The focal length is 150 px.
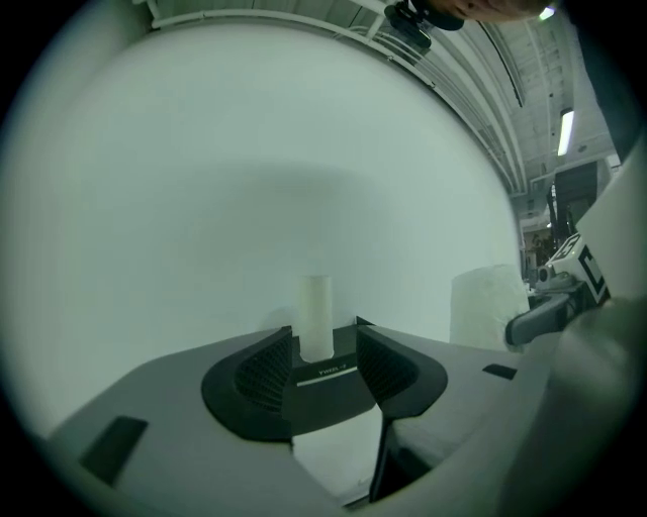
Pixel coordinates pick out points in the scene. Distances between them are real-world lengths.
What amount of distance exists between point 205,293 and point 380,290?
301mm

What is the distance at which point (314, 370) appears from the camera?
0.453ft

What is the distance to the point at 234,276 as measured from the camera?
0.20 meters

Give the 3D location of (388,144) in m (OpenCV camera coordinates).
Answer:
(0.181, -0.321, 0.355)

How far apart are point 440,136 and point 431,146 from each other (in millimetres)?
255

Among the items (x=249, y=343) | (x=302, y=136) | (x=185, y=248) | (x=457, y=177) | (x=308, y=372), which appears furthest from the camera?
(x=457, y=177)

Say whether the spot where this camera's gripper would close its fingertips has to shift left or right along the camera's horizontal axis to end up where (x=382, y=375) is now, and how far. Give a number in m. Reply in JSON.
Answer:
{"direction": "right", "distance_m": 0.021}

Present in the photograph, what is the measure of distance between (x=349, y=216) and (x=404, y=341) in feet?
0.81

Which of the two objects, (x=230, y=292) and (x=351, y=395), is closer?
(x=351, y=395)

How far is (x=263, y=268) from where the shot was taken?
215mm

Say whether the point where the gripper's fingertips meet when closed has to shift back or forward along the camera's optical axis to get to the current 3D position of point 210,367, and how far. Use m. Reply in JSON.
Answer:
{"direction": "back", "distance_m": 0.062}

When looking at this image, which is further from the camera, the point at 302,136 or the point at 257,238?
the point at 302,136

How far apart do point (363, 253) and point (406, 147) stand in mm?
409

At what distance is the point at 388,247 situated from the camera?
0.31 meters

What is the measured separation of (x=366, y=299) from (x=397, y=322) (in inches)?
4.24

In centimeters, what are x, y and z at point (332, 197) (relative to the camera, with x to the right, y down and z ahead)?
(1.4, -11.2, 27.0)

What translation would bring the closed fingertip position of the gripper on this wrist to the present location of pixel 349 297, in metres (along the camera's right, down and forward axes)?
(0.036, 0.017, 0.155)

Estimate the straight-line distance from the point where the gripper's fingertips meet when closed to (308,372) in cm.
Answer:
7.4

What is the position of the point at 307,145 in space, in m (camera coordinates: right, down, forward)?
(-0.033, -0.222, 0.261)

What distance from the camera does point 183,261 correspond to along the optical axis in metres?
0.17

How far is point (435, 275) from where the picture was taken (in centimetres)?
36.9

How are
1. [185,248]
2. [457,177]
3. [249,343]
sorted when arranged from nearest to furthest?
1. [249,343]
2. [185,248]
3. [457,177]

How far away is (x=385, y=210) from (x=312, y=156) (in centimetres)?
19.0

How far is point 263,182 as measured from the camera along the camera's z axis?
0.23m

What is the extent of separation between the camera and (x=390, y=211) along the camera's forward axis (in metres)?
0.32

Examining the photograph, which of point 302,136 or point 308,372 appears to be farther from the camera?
point 302,136

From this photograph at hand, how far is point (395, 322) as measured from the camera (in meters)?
0.30
